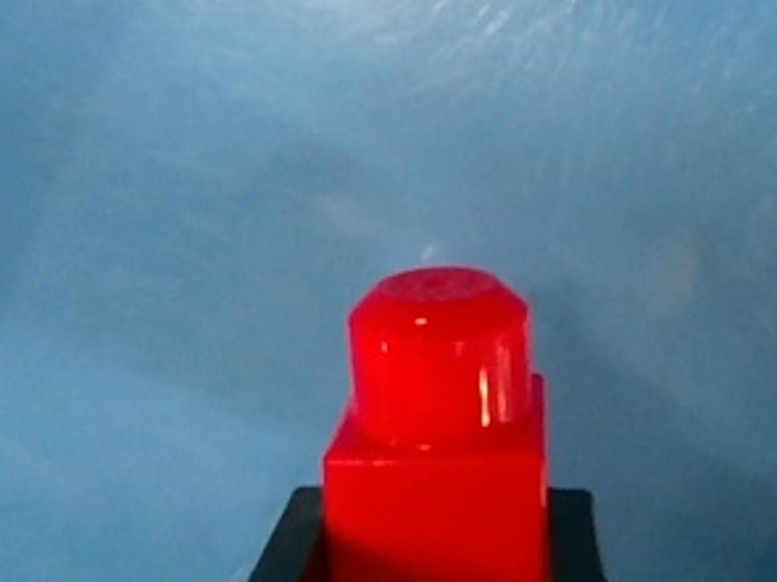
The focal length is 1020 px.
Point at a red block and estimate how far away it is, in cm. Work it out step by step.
Pixel: (433, 456)
Edges: (324, 483), (545, 479)
Size in pixels = √((545 - 324)² + (483 - 479)²) = 221 px
Physical size ≈ 3.1 cm
Depth = focal length · physical size / size in pixels = 1020 · 3.1 / 221 = 14.3 cm
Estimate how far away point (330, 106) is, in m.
0.206
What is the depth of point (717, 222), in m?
0.208
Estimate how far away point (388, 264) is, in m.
0.212
